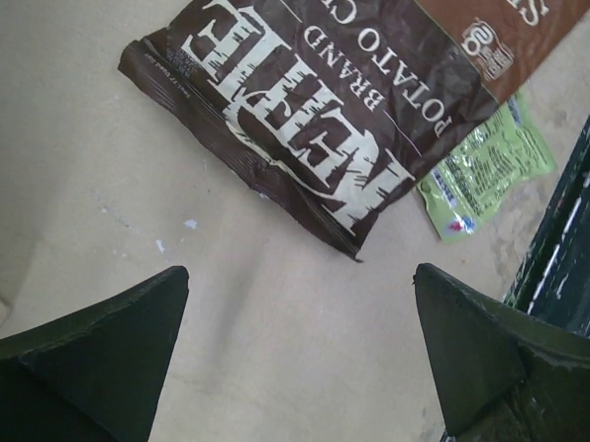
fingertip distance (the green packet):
18.8 cm
